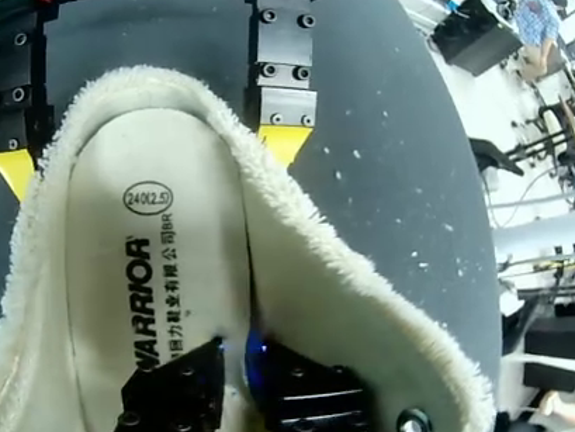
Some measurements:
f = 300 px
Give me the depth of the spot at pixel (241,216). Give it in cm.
around 9.7 cm
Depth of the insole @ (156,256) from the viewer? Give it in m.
around 0.090 m
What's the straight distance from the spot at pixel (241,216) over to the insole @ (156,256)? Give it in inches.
around 1.2 in
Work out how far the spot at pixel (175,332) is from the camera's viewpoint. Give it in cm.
around 9.0 cm
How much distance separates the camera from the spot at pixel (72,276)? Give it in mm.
around 80 mm
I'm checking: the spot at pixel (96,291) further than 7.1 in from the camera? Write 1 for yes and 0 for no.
0
